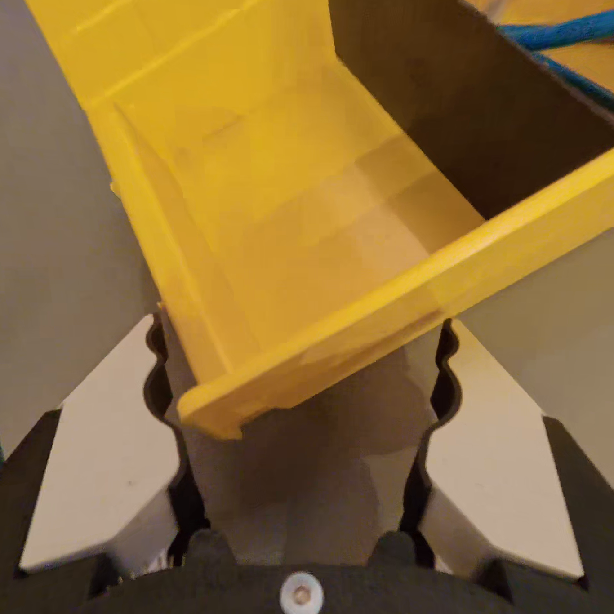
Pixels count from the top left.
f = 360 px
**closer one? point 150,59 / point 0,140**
Point 150,59

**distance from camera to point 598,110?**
11.5 cm

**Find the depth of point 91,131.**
28.5 cm

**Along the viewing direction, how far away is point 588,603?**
4.9 cm

